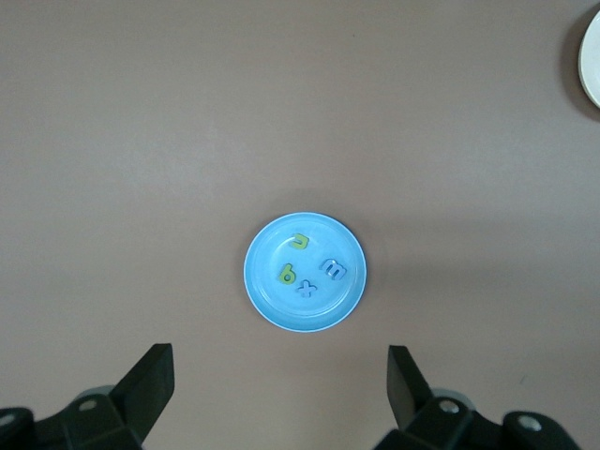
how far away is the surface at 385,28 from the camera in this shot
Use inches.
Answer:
Somewhere near 22.6 in.
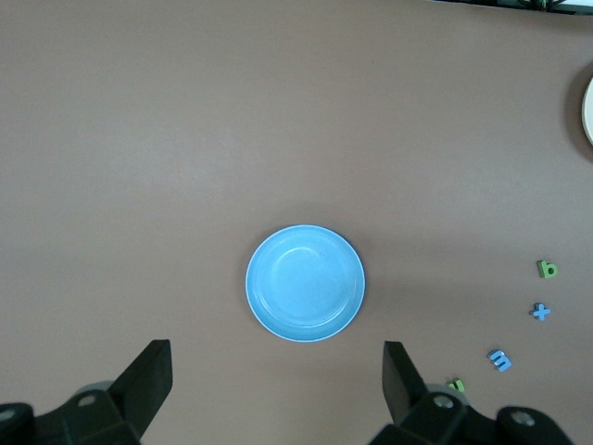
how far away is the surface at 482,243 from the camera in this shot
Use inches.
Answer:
Somewhere near 24.4 in.
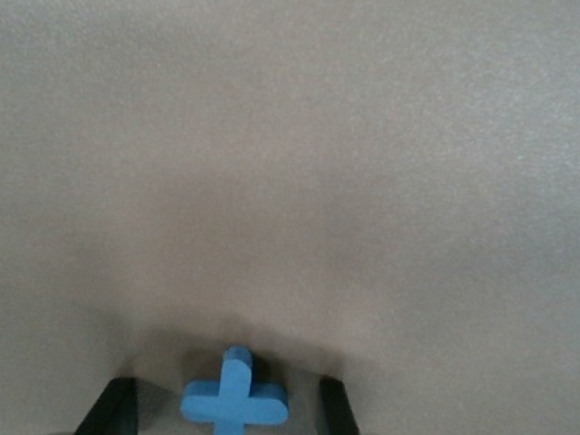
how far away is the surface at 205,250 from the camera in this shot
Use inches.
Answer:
Somewhere near 5.5 in.
